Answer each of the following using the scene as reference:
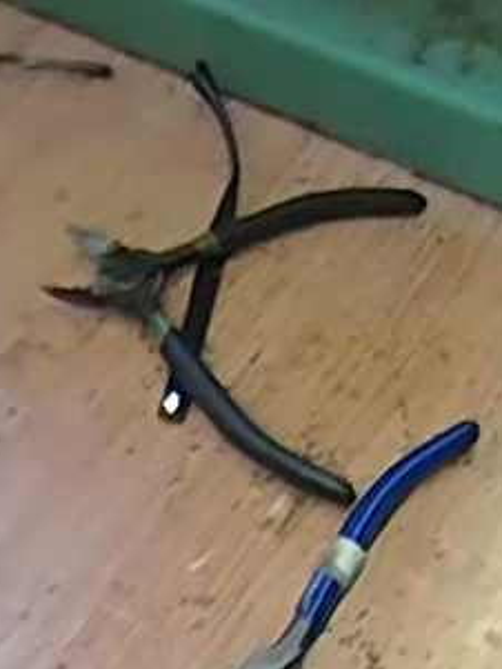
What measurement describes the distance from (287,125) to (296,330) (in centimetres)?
9.4

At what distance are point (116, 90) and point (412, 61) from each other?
114 millimetres

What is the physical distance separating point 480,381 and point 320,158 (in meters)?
0.11

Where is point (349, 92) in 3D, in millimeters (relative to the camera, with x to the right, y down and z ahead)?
(35, -85, 447)

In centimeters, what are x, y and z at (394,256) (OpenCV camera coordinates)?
(4.9, -2.7, 43.9)

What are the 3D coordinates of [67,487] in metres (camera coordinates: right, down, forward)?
(-0.053, 0.045, 0.381)

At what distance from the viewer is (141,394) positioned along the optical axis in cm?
40.2

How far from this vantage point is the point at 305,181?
1.512 feet

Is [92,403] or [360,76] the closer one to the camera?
[92,403]

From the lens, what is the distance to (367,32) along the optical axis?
44.1 cm

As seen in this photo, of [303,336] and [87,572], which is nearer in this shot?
[87,572]

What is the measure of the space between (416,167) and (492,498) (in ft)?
0.44

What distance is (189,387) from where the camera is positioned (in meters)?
0.39

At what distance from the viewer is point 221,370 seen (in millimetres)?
406

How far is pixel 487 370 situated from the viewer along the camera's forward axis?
1.335 ft

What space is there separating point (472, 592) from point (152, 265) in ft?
0.48

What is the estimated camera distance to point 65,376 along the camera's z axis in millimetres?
402

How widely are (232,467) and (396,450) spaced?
0.05m

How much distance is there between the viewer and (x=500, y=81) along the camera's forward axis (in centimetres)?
42.2

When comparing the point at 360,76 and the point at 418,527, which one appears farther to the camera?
the point at 360,76

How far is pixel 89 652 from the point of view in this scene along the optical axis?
0.35m
